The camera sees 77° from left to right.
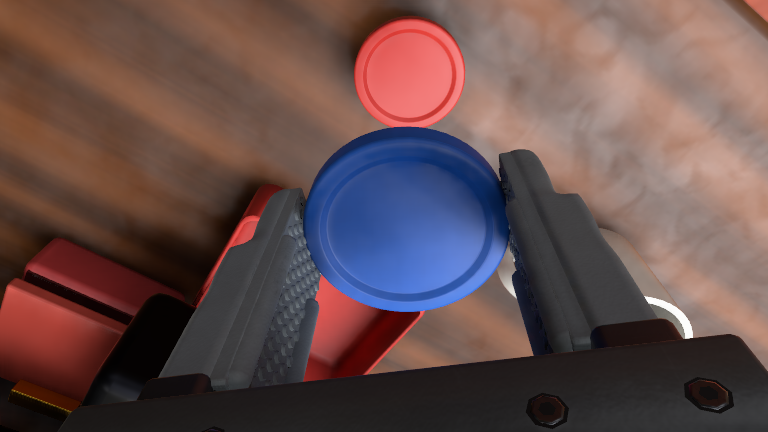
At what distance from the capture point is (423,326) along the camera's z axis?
38.3cm

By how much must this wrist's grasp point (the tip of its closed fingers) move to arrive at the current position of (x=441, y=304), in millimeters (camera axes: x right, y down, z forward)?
(11, 30, 1)

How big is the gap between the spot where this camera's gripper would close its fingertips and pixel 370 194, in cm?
2.0

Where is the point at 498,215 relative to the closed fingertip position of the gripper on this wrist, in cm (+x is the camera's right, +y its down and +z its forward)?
(2.5, 0.2, -1.7)

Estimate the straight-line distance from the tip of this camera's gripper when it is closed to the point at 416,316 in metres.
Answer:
0.179

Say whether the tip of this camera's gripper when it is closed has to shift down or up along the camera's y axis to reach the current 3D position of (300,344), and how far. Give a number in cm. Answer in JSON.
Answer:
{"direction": "down", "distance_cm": 3.5}

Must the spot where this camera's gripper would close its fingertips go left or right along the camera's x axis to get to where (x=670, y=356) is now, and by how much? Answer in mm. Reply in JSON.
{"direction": "right", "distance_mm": 29}

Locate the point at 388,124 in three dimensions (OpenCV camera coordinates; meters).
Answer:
(0.003, -0.052, 0.278)

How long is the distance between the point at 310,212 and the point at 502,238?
0.056 m

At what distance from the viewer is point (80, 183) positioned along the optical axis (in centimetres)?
32.7

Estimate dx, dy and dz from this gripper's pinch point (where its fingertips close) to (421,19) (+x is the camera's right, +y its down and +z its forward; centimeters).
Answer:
(1.2, -9.8, 9.5)

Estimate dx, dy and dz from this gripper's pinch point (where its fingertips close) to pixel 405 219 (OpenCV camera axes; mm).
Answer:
(-1, 3, -13)

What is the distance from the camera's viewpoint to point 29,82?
0.291 metres

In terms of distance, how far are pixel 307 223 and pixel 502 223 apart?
56mm

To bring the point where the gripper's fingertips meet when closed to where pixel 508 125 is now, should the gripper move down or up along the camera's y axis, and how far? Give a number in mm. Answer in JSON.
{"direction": "up", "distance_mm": 53}

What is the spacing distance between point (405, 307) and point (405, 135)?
58mm

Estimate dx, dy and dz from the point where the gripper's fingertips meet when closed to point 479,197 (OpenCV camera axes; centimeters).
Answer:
(2.0, -0.3, -1.8)

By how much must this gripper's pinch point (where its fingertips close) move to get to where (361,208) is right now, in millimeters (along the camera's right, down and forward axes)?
(-13, 0, -14)

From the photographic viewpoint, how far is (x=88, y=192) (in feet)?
1.083

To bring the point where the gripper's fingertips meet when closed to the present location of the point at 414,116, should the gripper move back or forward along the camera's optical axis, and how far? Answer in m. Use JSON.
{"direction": "forward", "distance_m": 0.123}
